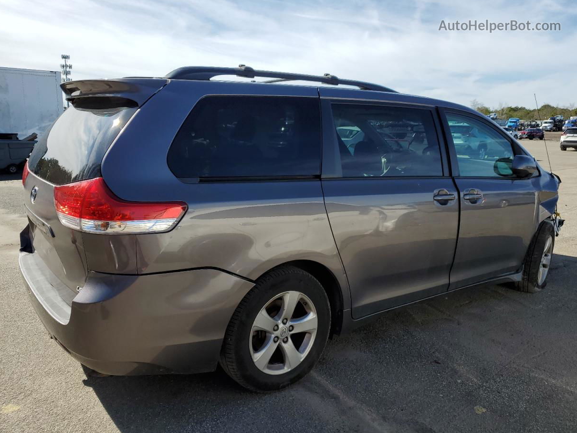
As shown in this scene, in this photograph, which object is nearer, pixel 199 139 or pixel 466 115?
pixel 199 139

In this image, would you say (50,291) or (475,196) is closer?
(50,291)

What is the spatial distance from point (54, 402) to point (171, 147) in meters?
1.58

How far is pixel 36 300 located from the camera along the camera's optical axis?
106 inches

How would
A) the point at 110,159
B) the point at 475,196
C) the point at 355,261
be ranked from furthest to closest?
1. the point at 475,196
2. the point at 355,261
3. the point at 110,159

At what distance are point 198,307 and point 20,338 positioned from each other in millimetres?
1843

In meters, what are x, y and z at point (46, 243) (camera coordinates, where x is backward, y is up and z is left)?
(-2.77, -0.15, 1.39)

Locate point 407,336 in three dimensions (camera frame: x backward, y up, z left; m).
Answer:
(-3.65, -0.90, -0.90)

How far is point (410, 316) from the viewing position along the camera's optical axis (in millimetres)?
4025

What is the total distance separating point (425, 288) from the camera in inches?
137

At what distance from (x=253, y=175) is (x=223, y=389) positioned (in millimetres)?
1279

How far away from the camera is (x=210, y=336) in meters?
2.46

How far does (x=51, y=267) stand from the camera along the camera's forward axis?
2733 mm

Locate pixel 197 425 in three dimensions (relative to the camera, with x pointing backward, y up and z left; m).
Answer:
(-2.51, -1.09, 0.47)

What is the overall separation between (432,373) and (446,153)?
156cm

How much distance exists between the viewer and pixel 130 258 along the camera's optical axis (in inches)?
86.8

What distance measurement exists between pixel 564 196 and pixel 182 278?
36.4 feet

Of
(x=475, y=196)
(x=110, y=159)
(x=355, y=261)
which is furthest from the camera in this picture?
(x=475, y=196)

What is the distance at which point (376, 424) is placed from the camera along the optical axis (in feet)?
8.43

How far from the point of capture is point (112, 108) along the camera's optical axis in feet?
8.20

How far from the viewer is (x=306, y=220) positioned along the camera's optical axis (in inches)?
106

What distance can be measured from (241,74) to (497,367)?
2.53 meters

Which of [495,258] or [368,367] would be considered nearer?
[368,367]
